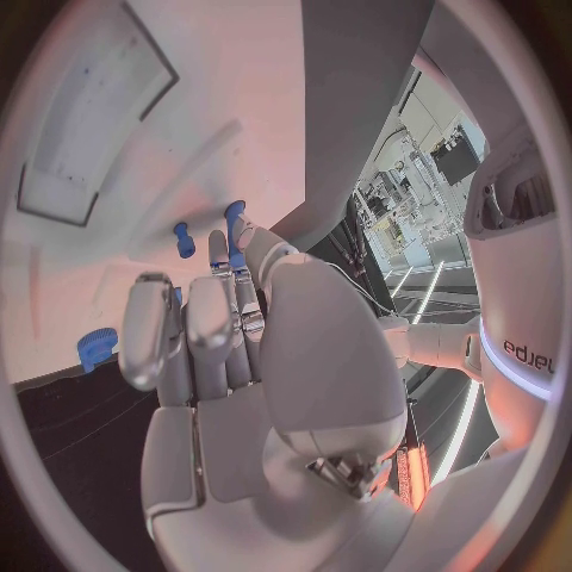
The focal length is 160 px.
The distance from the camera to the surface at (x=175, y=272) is 153 mm.
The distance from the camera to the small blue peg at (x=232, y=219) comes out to 123 mm.
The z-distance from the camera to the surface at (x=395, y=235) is 2863 mm.
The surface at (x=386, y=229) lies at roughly 2940 mm from the camera.
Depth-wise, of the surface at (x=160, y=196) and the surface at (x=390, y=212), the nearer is the surface at (x=160, y=196).
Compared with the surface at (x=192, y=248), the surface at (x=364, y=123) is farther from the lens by 35 mm.
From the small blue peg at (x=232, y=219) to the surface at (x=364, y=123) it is 181 mm.
